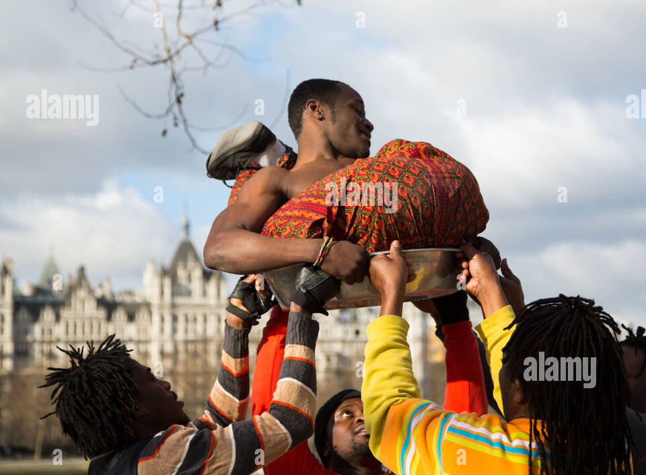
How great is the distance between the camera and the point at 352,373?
2969 inches

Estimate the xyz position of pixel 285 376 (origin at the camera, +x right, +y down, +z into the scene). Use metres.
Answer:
(-0.10, 0.37, 2.43)

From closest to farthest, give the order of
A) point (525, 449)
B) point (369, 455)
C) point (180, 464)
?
point (525, 449), point (180, 464), point (369, 455)

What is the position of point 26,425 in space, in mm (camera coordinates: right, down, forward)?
(-22492, 14284, 70804)

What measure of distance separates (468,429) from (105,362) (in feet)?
3.82

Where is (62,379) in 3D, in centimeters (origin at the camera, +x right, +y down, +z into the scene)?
(-77, 42, 275)

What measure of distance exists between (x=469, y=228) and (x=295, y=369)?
1.92 ft

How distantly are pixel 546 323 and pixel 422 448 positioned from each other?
419mm

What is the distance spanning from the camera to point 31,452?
72145mm

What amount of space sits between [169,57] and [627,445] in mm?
3626

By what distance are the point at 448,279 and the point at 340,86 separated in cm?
63

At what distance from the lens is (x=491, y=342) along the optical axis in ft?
7.84

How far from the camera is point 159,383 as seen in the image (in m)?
2.80

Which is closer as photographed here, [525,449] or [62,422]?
[525,449]

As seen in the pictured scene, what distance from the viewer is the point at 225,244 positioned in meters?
2.33

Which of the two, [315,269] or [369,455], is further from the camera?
[369,455]

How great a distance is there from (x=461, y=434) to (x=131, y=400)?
105 centimetres

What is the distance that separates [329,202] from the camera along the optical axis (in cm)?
226

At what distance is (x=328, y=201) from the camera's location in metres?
2.26

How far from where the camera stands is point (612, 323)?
2227mm

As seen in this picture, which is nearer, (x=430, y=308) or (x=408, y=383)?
(x=408, y=383)

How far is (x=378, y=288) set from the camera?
2258mm

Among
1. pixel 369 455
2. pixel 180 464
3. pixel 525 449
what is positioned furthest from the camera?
pixel 369 455
